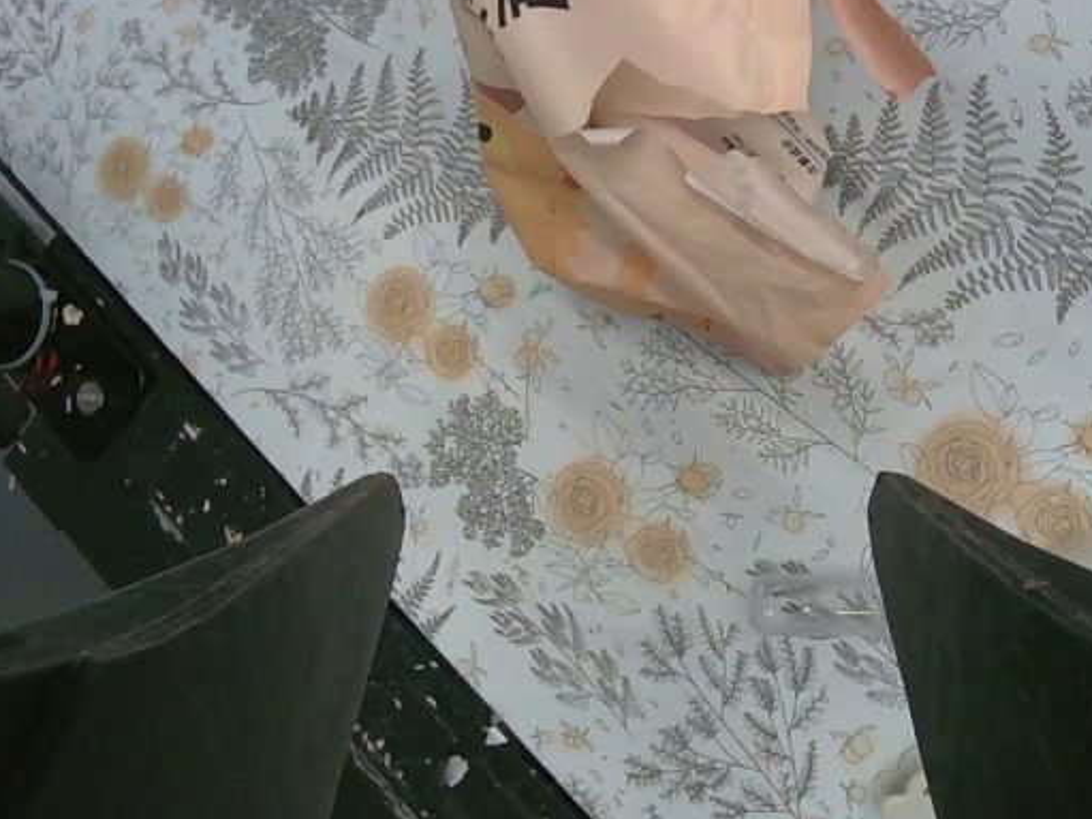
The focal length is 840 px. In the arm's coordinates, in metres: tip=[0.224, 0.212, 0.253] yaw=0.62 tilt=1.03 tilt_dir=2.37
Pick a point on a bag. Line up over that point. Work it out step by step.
Bag: pixel (633, 11)
Going straight down, the gripper lands at: (789, 494)
Error right in the image ≈ -0.023 m
Error up in the image ≈ 0.135 m
Image right, in the arm's axes = (cos(yaw), sin(yaw)) = (cos(0.62), sin(0.62)) = (0.814, 0.581)
Image up, in the arm's axes = (-sin(yaw), cos(yaw)) = (-0.581, 0.814)
Move = error right × image right + error up × image up = -0.023 × (0.814, 0.581) + 0.135 × (-0.581, 0.814) = (-0.097, 0.097) m
Target = tip + move = (0.224, 0.212) + (-0.097, 0.097) = (0.127, 0.309) m
Length of the move = √((-0.097)² + 0.097²) = 0.137 m
Lined up before the move (within 0.02 m)? 0.137 ≥ 0.02, so no
